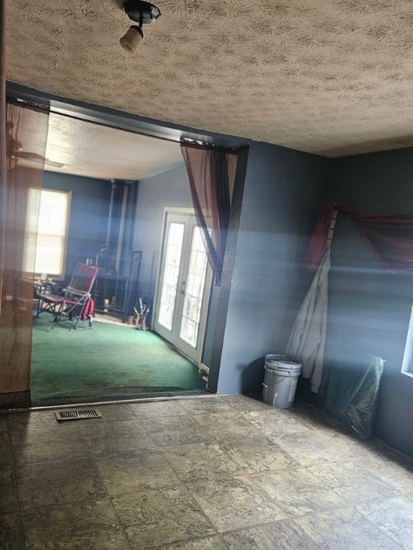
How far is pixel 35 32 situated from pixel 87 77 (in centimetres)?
61

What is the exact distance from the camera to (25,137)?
3.28m

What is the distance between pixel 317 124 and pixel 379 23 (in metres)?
1.57

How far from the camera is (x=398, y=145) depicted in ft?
12.0

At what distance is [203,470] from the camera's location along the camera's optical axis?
9.60 ft

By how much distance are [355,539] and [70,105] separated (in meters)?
3.57

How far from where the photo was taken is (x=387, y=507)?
2694 millimetres

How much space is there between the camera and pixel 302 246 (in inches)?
179

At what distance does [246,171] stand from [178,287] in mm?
2552

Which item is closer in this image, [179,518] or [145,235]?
[179,518]

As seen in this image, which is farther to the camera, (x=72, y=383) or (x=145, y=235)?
(x=145, y=235)

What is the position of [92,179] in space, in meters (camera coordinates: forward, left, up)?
(9.07, 2.35, 1.95)

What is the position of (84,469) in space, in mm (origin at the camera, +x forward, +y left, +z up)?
(2778, 792, -1259)

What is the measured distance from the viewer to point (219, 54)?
7.54 ft

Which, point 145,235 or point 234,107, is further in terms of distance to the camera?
point 145,235

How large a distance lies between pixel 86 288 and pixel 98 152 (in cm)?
232

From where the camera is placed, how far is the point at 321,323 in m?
4.24

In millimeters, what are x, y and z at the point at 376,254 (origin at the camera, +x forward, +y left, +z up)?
(3744, -1478, 179)

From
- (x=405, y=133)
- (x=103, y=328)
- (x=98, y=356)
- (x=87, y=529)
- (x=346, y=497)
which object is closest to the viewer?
(x=87, y=529)

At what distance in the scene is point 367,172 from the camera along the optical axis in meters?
4.06

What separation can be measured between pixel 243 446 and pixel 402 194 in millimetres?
2453

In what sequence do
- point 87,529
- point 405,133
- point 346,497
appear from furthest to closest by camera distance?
point 405,133 > point 346,497 > point 87,529

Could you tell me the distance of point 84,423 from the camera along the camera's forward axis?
3.41 meters
